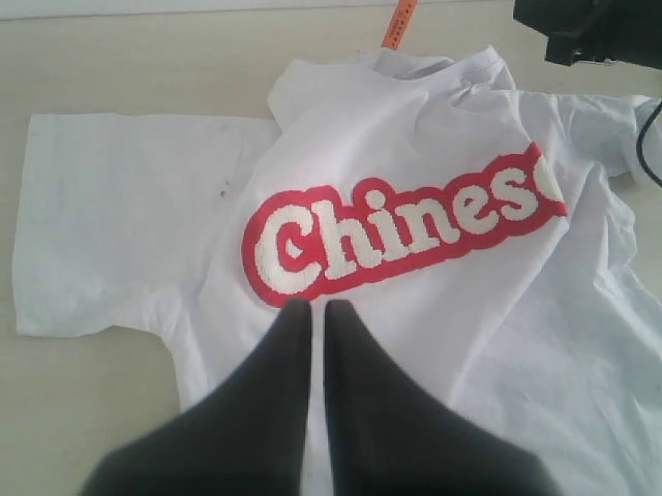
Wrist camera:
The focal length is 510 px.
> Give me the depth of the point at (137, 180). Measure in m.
Roughly 0.392 metres
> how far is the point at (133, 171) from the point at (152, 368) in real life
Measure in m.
Roughly 0.149 metres
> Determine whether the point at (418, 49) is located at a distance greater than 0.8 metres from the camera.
No
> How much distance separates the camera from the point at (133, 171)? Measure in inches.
Roughly 15.5 inches
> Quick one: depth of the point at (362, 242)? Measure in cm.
Roughly 41.7 centimetres
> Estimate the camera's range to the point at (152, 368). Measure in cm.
Roughly 35.3 centimetres
